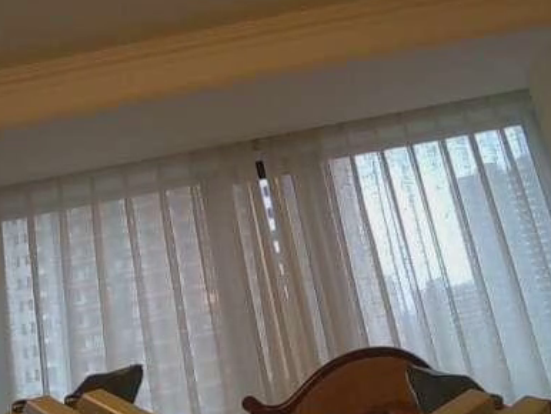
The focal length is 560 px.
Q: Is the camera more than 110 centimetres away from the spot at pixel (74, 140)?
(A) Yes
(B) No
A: (A)
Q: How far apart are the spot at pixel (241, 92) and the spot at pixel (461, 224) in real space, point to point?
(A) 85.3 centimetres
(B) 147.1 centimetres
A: (B)
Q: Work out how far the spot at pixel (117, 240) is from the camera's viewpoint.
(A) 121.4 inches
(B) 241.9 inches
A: (A)
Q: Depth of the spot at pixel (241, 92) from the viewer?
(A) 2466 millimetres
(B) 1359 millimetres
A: (A)
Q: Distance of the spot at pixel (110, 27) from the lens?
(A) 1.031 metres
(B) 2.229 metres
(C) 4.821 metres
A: (B)
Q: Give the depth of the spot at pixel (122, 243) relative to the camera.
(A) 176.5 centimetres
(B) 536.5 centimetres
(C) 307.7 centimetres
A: (C)
